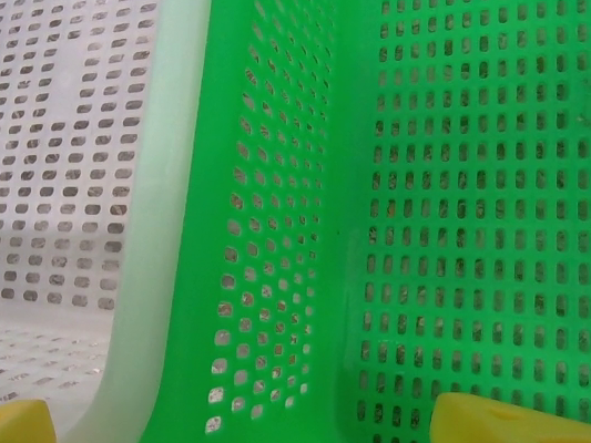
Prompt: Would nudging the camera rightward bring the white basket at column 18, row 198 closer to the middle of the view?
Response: No

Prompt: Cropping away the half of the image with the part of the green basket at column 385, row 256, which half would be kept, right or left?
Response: Left

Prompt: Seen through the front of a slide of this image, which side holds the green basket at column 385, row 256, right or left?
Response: Right

